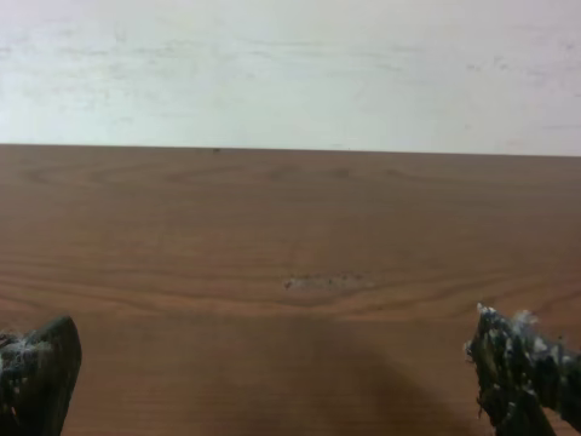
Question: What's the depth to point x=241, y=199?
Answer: about 19.3 inches

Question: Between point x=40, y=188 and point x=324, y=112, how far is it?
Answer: about 16.1 inches

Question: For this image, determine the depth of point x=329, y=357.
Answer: about 11.7 inches

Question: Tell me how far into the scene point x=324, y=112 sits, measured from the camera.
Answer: about 23.5 inches

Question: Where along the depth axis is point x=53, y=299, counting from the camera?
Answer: about 13.0 inches

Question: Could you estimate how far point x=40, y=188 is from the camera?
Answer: about 19.2 inches

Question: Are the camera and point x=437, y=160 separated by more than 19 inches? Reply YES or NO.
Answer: YES

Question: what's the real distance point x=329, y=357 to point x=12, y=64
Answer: about 23.4 inches

